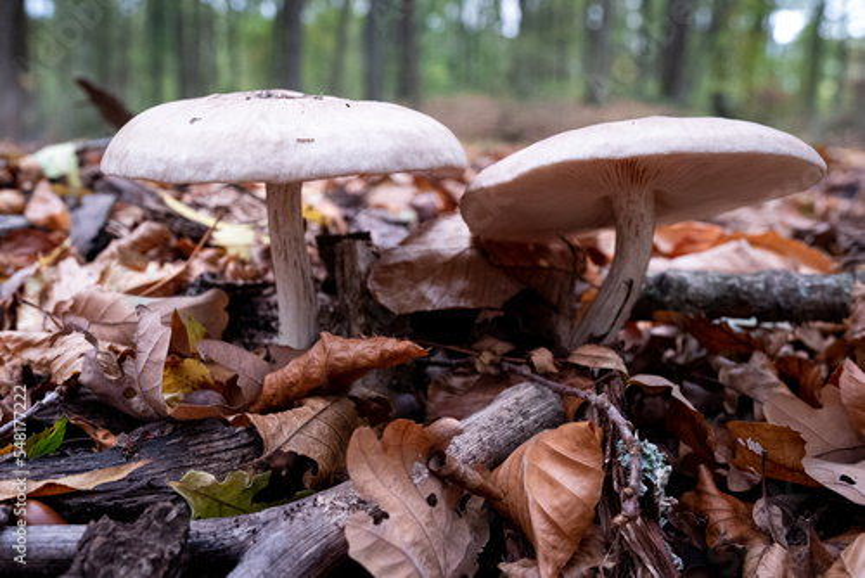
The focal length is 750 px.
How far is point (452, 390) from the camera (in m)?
0.32
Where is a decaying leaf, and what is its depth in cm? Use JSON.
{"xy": [333, 367], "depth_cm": 28.0}
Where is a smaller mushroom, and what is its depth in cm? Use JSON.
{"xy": [282, 163], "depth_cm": 25.0}
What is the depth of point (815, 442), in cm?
28.3
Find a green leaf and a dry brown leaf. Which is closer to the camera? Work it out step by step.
Green leaf: at (220, 494), depth ≈ 24.5 cm
Dry brown leaf: at (125, 317), depth ≈ 33.3 cm
Compare the depths: 24.5 < 33.3
Answer: green leaf
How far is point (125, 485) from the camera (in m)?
0.25
